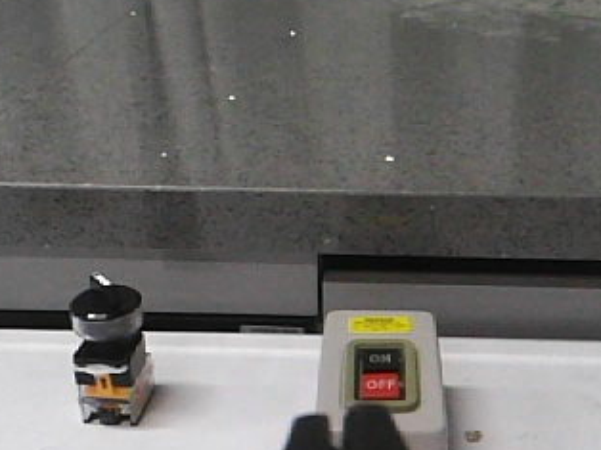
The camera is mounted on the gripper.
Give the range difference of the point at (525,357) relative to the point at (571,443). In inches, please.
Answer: ~2.7 in.
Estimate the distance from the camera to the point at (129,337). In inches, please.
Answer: ~18.6 in.
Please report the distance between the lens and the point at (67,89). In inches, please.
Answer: ~27.2 in.
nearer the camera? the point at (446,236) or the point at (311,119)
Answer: The point at (446,236).
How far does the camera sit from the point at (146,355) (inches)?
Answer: ~19.3 in.
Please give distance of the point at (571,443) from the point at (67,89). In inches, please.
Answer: ~17.1 in.
